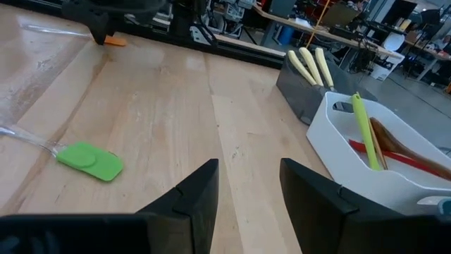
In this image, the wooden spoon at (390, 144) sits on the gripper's right.
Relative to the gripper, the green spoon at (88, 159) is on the left.
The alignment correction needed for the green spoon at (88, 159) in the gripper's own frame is 15 cm to the left and 5 cm down.
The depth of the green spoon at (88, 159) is 23 cm.
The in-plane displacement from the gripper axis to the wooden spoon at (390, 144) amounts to 24 cm to the right and 9 cm down.
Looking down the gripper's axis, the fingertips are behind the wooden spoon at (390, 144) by 22 cm.
